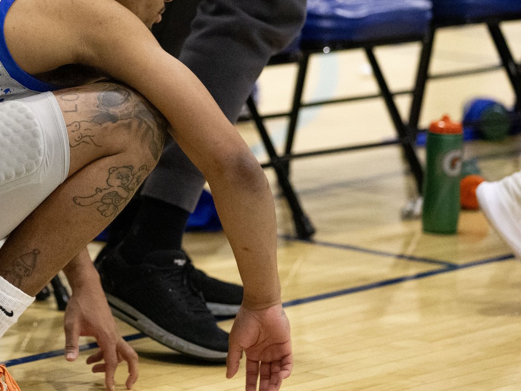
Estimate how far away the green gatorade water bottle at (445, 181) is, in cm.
767.2
